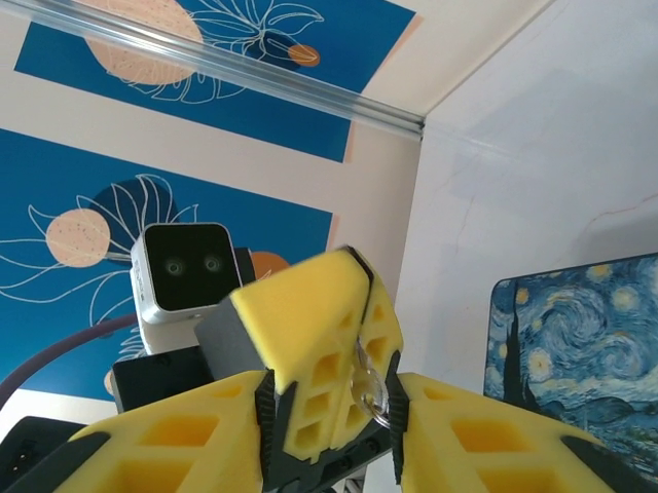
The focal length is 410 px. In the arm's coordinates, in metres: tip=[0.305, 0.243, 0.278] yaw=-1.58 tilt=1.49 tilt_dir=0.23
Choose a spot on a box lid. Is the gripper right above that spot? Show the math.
Box lid: pixel (586, 339)
Where the gripper would land: right of the picture
Error right in the picture ≈ -0.065 m
Error up in the picture ≈ 0.105 m
Picture right, in the arm's axes = (cos(yaw), sin(yaw)) = (cos(-1.58), sin(-1.58)) = (-0.009, -1.000)
Picture up, in the arm's axes = (-sin(yaw), cos(yaw)) = (1.000, -0.009)
Move = error right · picture right + error up · picture up = -0.065 · (-0.009, -1.000) + 0.105 · (1.000, -0.009) = (0.106, 0.064) m
New position = tip + move = (0.305, 0.243) + (0.106, 0.064) = (0.411, 0.307) m
Distance to move = √(0.106² + 0.064²) = 0.124 m
Lined up (within 0.02 m)? 0.124 ≥ 0.02, so no
